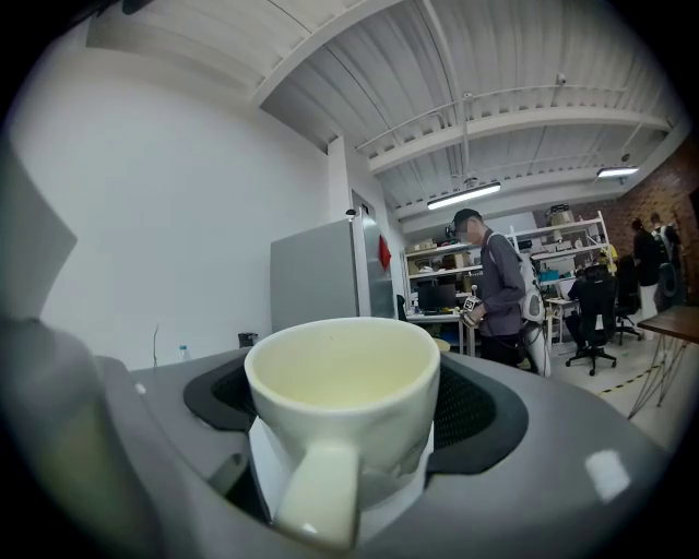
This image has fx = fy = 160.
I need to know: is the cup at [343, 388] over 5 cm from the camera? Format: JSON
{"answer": true}
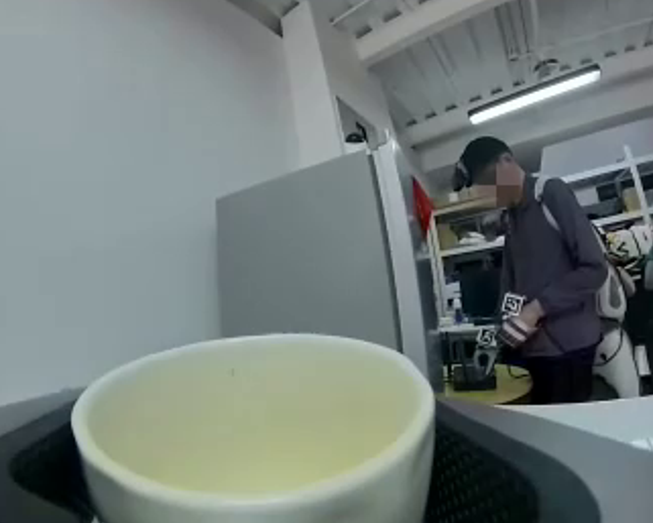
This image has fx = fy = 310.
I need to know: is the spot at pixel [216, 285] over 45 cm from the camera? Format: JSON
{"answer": true}
